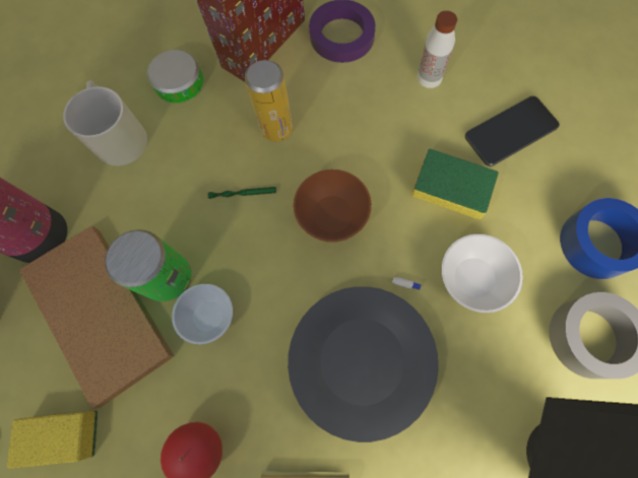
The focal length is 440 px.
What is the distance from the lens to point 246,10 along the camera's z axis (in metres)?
0.643

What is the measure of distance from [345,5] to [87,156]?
0.504 m

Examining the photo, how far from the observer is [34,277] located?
0.636 meters

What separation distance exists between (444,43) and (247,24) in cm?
29.6

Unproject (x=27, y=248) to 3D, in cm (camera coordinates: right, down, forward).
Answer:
(-40.0, 1.3, 62.2)

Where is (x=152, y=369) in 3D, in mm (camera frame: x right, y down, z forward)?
(-225, 178, 604)

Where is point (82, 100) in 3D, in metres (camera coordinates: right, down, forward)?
(-0.350, -0.206, 0.668)

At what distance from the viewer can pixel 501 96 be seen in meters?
0.723

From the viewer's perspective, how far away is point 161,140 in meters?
0.724

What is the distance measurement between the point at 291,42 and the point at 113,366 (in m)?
0.594

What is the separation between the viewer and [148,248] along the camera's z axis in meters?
0.550

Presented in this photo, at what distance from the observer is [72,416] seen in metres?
0.560

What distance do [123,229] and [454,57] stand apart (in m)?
0.618

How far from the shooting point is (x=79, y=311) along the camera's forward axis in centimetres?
61.8

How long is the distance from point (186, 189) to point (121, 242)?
16.7 centimetres

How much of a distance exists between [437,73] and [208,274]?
481 millimetres

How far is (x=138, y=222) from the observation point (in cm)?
68.0

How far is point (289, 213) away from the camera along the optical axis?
674mm
